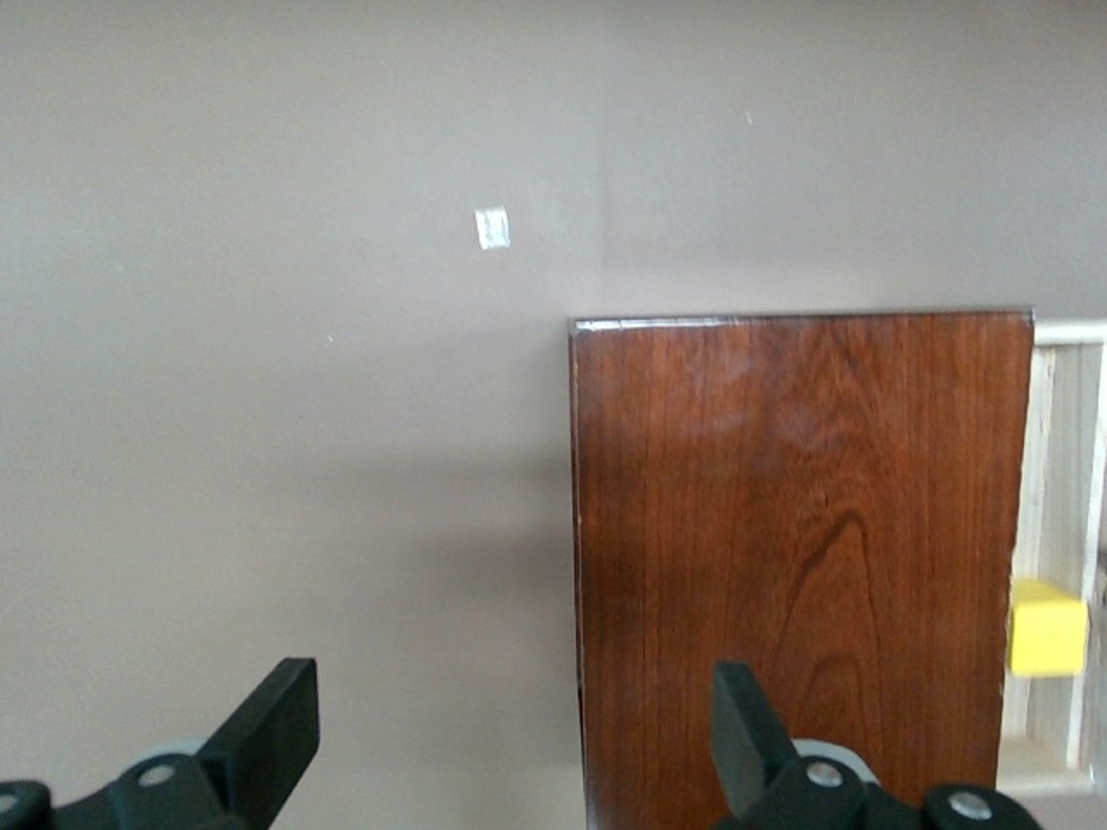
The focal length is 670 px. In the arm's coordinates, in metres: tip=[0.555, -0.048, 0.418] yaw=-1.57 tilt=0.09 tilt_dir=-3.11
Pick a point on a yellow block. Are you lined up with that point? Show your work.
Yellow block: at (1047, 647)
Spot straight below the gripper: (545, 406)
Offset right in the image ~ 0.336 m
Offset up in the image ~ -0.143 m
Image right, in the arm's axes = (cos(yaw), sin(yaw)) = (cos(-1.57), sin(-1.57)) = (0.001, -1.000)
Image up, in the arm's axes = (-sin(yaw), cos(yaw)) = (1.000, 0.001)
Move = offset right * image right + offset up * image up = 0.336 * (0.001, -1.000) + (-0.143) * (1.000, 0.001) = (-0.143, -0.336) m
New position = tip + move = (0.555, -0.048) + (-0.143, -0.336) = (0.412, -0.384) m
Distance to move = sqrt((-0.143)**2 + (-0.336)**2) = 0.365 m
Lined up (within 0.02 m)? 0.365 >= 0.02, so no
